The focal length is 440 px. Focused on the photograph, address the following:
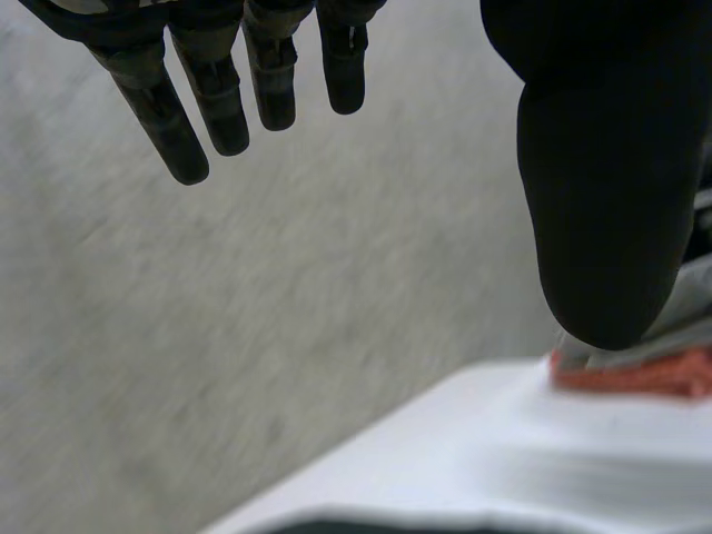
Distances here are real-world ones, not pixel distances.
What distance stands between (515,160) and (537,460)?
0.96 metres

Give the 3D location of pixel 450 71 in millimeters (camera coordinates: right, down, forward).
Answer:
(240, -516, 1126)

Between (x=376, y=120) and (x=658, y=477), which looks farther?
(x=376, y=120)

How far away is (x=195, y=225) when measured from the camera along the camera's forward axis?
646mm

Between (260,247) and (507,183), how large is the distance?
75.7 cm

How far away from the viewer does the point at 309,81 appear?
84.0 centimetres

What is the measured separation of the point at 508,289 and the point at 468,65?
62.5 cm

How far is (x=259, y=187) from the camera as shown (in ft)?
2.38

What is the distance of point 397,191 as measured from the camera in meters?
0.92

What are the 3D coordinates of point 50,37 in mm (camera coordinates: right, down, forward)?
(-416, -317, 588)

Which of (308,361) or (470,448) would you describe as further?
(308,361)

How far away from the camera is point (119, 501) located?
51.8 centimetres

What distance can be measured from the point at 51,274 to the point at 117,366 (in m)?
0.14

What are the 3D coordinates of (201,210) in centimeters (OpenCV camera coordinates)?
(-23.4, -9.0, 65.8)

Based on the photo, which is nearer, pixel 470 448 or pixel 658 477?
pixel 658 477

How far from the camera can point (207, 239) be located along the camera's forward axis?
653 millimetres

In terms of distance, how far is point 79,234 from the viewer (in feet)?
1.82

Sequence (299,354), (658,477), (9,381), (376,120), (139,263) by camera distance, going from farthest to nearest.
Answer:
(376,120)
(299,354)
(139,263)
(9,381)
(658,477)

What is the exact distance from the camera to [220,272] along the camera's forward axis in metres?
0.65

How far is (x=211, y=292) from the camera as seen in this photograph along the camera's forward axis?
2.096 feet

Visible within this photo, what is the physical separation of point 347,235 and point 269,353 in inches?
10.42

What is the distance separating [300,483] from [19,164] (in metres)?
0.55

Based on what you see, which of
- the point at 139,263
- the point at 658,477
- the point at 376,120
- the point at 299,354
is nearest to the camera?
the point at 658,477
